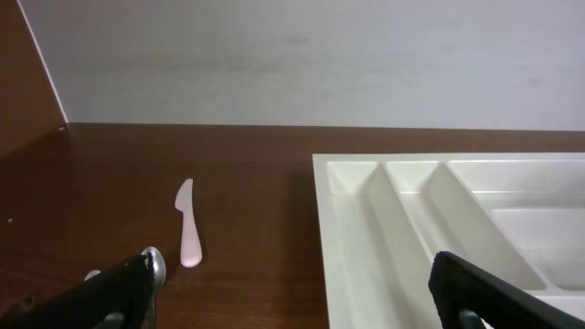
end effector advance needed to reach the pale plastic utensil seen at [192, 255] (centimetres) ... 16.4
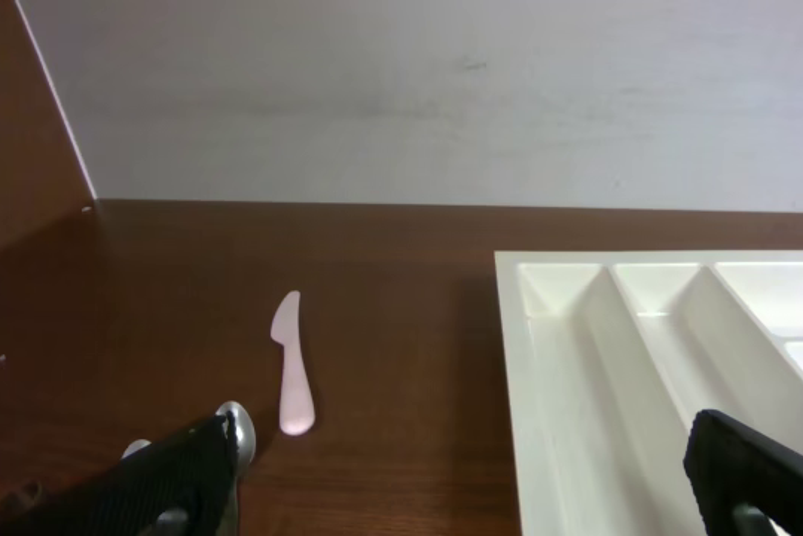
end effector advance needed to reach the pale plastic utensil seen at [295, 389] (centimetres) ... 18.8
